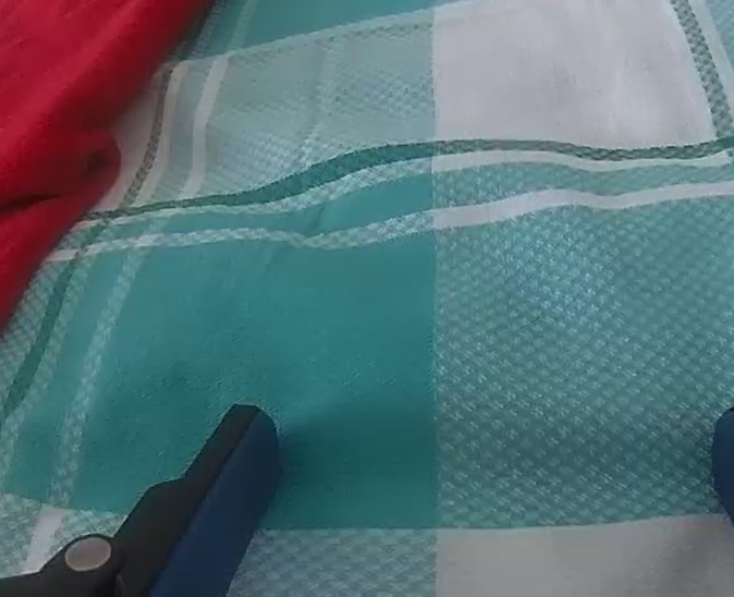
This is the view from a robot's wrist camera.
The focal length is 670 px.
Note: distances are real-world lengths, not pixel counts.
> Could you work out the distance between pixel (x=415, y=562) and pixel (x=277, y=333)?
Approx. 55mm
> Now find how far pixel (x=413, y=214) is from pixel (x=229, y=453).
Approx. 73mm
> Depth to pixel (x=639, y=530), please.
Approx. 93mm
> Looking at this photo, what's the depth of pixel (x=415, y=562)?
Approx. 98mm
> Camera-to-pixel (x=87, y=277) range?
Approx. 160mm
> checking depth order, pixel (x=413, y=214) or pixel (x=229, y=453) nearer the camera?
Pixel (x=229, y=453)
> Compare the depth of pixel (x=277, y=333) and pixel (x=229, y=194). Which is farther?
Pixel (x=229, y=194)
